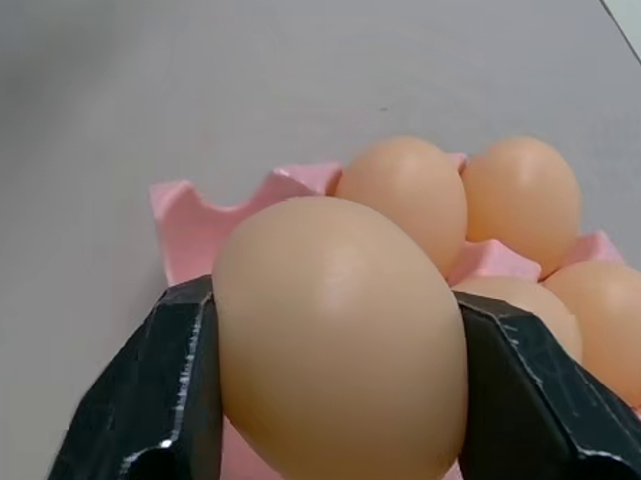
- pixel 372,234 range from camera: 8.9 cm
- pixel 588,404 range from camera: 6.6 cm
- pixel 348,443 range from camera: 7.5 cm
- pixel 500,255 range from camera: 16.8 cm
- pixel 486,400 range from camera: 7.9 cm
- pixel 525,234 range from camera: 17.3 cm
